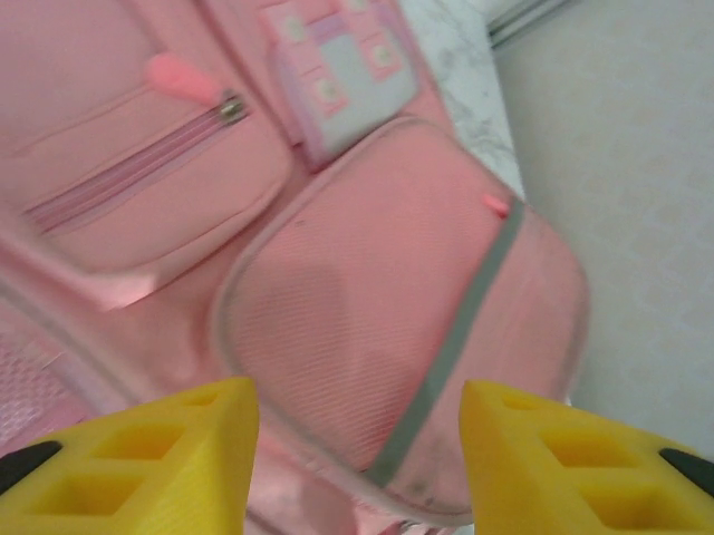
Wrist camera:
depth of pixel (228,431)
Give it in metres. Just the number.
Answer: 0.076
What is the true 3D distance from pixel (96,362) to the bag seen at (391,301) (metres)? Just the number.
Answer: 0.118
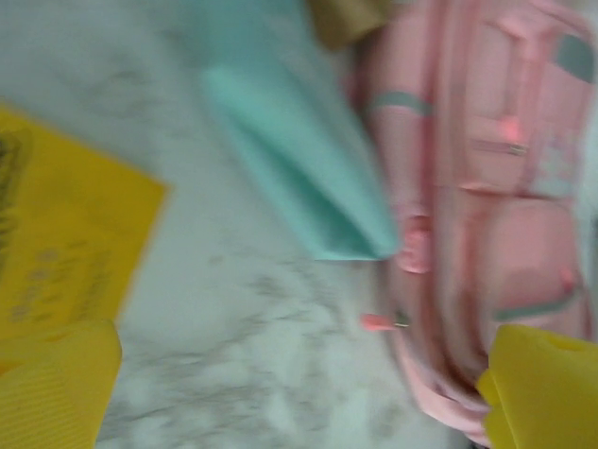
depth of the student bag seen at (488,186)
Give it in metres. Just the number.
Answer: 0.308
What is the true 3D distance from the student bag seen at (488,186) to pixel (230,328) (metres)? Just the number.
Answer: 0.236
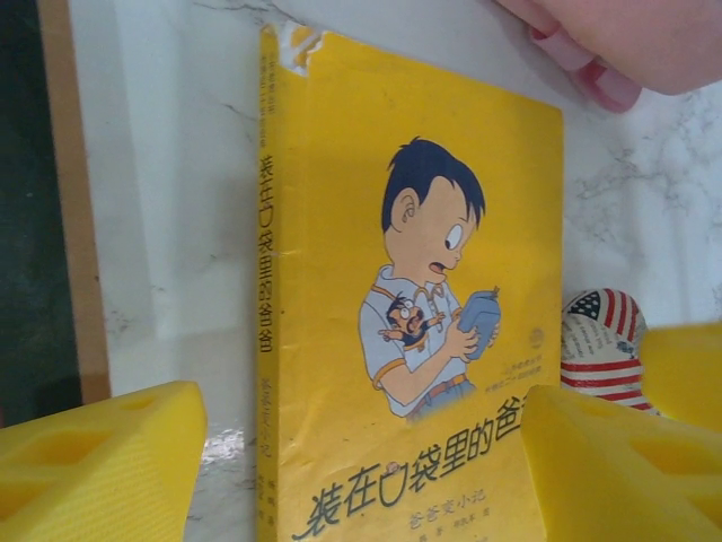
depth of pixel (521,120)
Give it in metres. Just the number.
Answer: 0.186
What is the true 3D distance from pixel (592,43) to pixel (521,120) (metres)? Just the number.
Answer: 0.043
